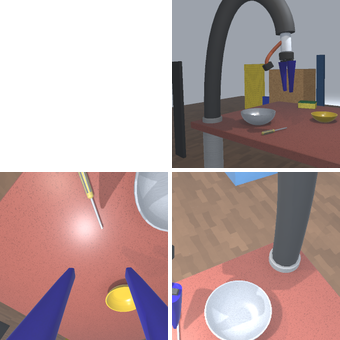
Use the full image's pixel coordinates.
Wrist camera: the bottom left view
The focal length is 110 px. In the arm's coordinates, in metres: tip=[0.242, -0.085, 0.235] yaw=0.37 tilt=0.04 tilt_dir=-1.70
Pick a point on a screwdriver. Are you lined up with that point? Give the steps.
Screwdriver: pixel (86, 185)
Where the gripper would land: (100, 229)
Gap right in the image ≈ -0.024 m
Gap up in the image ≈ 0.083 m
Image right, in the arm's axes = (cos(yaw), sin(yaw)) = (cos(0.37), sin(0.37)) = (0.932, 0.362)
Image up, in the arm's axes = (-sin(yaw), cos(yaw)) = (-0.362, 0.932)
Move = gap right × image right + gap up × image up = -0.024 × (0.932, 0.362) + 0.083 × (-0.362, 0.932) = (-0.052, 0.069) m
New position = tip + move = (0.242, -0.085) + (-0.052, 0.069) = (0.190, -0.016) m
Distance to move = √((-0.052)² + 0.069²) = 0.086 m
Lined up (within 0.02 m)? 0.086 ≥ 0.02, so no
